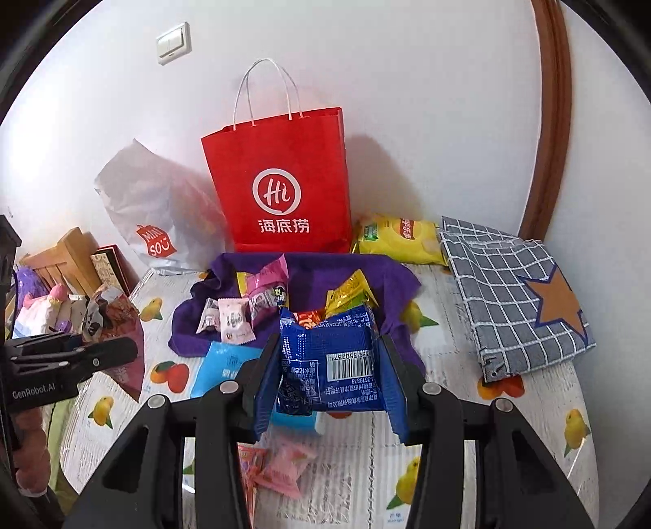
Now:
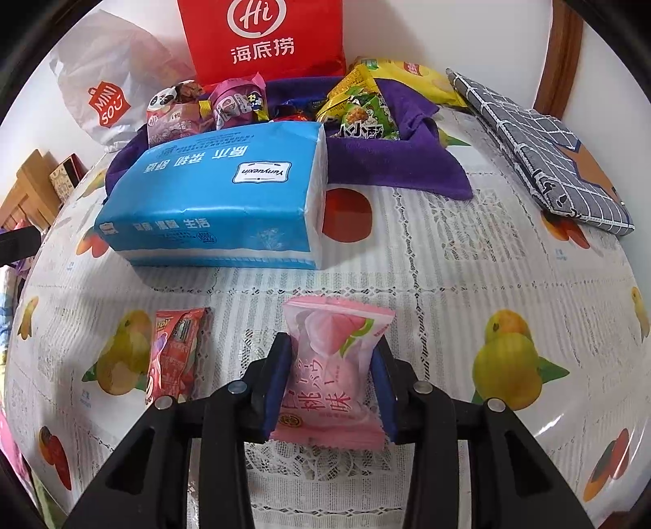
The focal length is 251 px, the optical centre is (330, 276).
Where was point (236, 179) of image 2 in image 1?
hidden
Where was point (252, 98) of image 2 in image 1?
[278, 292]
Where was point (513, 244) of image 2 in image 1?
hidden
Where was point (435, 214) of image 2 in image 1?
hidden
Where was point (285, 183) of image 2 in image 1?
hidden
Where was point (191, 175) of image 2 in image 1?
hidden
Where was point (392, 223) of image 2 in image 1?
hidden
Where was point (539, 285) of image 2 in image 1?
hidden
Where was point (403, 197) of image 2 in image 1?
hidden
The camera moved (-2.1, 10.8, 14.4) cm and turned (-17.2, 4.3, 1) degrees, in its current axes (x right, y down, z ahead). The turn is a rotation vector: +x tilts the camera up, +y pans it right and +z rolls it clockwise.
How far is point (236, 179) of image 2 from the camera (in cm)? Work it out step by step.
Match in image 1: hidden, so can't triangulate
Estimated depth ~ 10.9 cm
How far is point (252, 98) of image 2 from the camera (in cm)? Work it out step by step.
Match in image 1: (278, 292)
Lens distortion: too large to triangulate
Estimated depth ~ 21.5 cm
